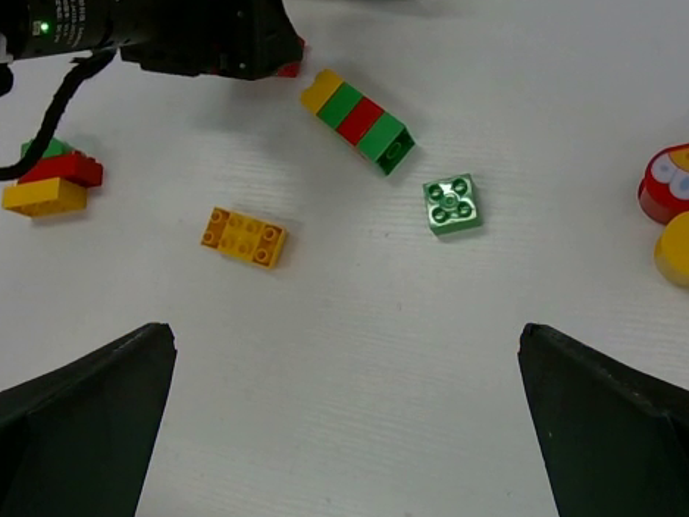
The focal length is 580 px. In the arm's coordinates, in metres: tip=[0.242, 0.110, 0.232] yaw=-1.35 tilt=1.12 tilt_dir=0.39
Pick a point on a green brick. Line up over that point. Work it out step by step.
Green brick: at (451, 197)
Spot straight below the gripper: (473, 368)
Gap right in the image ≈ -0.005 m
Gap up in the image ≈ 0.107 m
Image right, in the arm's axes = (cos(yaw), sin(yaw)) = (cos(-1.35), sin(-1.35)) = (0.219, -0.976)
Image up, in the arm's axes = (-sin(yaw), cos(yaw)) = (0.976, 0.219)
Move = gap right * image right + gap up * image up = -0.005 * (0.219, -0.976) + 0.107 * (0.976, 0.219) = (0.103, 0.028) m
Target = tip + move = (0.242, 0.110) + (0.103, 0.028) = (0.345, 0.138) m
Distance to move = sqrt(0.103^2 + 0.028^2) = 0.107 m
Lined up to begin with (within 0.02 m)? 0.107 >= 0.02, so no
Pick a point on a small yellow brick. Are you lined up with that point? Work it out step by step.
Small yellow brick: at (52, 197)
Spot straight below the gripper: (473, 368)
Gap right in the image ≈ -0.331 m
Gap up in the image ≈ 0.143 m
Image right, in the arm's axes = (cos(yaw), sin(yaw)) = (cos(-1.35), sin(-1.35)) = (0.219, -0.976)
Image up, in the arm's axes = (-sin(yaw), cos(yaw)) = (0.976, 0.219)
Move = gap right * image right + gap up * image up = -0.331 * (0.219, -0.976) + 0.143 * (0.976, 0.219) = (0.067, 0.354) m
Target = tip + move = (0.242, 0.110) + (0.067, 0.354) = (0.309, 0.464) m
Distance to move = sqrt(0.067^2 + 0.354^2) = 0.360 m
Lined up (within 0.02 m)? 0.360 >= 0.02, so no
